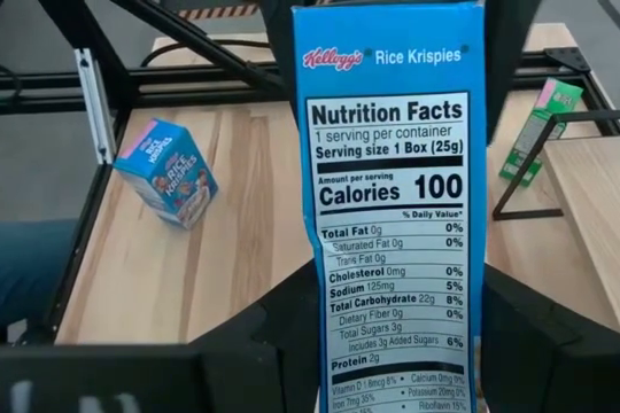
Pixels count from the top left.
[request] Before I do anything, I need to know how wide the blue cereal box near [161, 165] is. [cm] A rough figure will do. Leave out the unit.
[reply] 8
